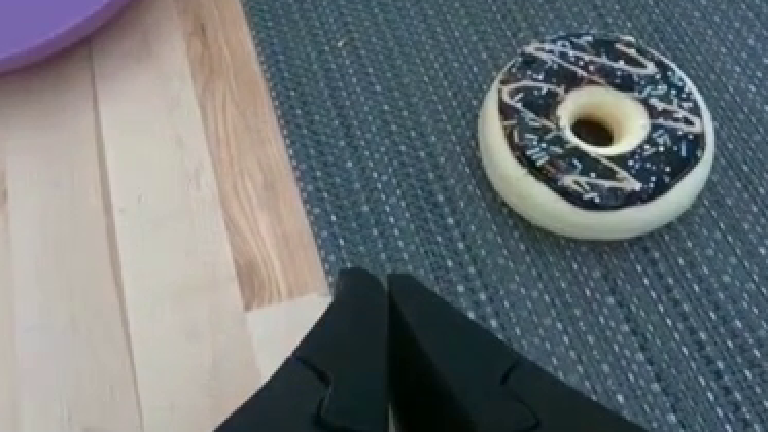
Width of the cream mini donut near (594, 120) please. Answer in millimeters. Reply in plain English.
Width-wise, the cream mini donut near (594, 120) comes in at 80 millimetres.
